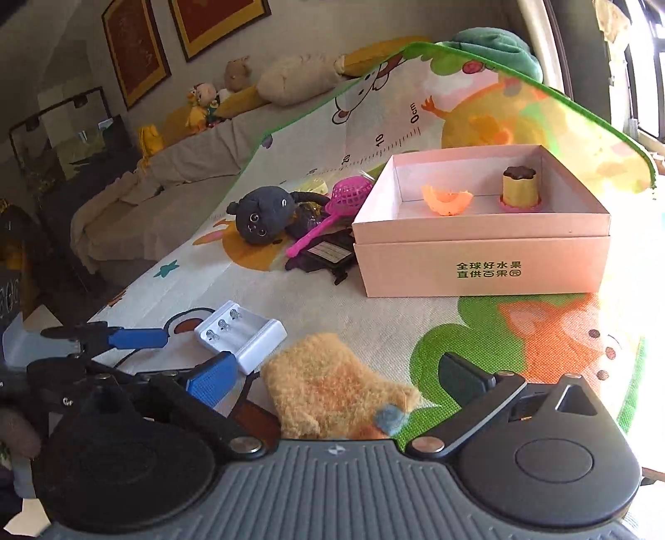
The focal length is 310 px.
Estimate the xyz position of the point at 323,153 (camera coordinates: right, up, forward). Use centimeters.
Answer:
(-3.4, 32.5, 74.5)

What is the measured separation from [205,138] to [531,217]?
5.715 feet

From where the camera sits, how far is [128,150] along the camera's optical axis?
76.04 inches

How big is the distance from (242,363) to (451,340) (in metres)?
0.150

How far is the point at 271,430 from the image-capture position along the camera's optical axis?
17.6cm

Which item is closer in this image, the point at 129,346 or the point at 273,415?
the point at 273,415

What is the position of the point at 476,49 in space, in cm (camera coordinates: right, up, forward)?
(28.9, 48.1, 46.4)

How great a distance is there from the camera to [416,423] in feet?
0.518

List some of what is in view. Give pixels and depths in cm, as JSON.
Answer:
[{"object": "fuzzy yellow glove", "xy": [333, 390], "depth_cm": 17.5}, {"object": "pink toy sieve", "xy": [347, 195], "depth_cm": 37.6}, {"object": "pink box", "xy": [482, 266], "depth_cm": 20.5}, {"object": "black plush", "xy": [262, 214], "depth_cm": 36.3}, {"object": "small yellow toy cake", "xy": [520, 187], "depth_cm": 28.7}]

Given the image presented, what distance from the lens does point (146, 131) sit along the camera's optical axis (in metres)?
1.701

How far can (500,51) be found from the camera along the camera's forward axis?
0.450 m

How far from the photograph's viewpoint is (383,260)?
9.06 inches

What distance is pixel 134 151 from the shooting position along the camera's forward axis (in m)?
1.950

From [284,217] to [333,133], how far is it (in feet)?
1.516

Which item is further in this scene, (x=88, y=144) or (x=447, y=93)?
(x=88, y=144)

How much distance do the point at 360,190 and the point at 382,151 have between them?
275 millimetres

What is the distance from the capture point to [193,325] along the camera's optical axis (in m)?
0.292

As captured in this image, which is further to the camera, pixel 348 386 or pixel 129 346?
pixel 129 346
